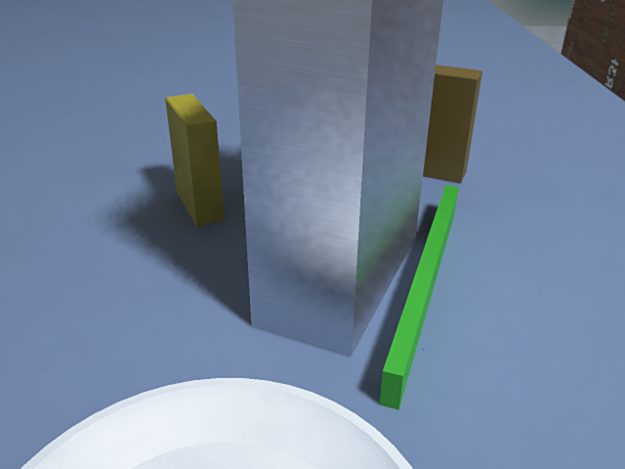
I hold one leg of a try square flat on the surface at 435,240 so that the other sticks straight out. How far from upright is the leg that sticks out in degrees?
0°.
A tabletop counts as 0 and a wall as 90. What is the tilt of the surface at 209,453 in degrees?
0°.
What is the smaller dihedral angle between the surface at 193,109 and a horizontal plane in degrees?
0°.
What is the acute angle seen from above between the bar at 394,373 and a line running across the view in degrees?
71°.
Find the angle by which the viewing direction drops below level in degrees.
32°.
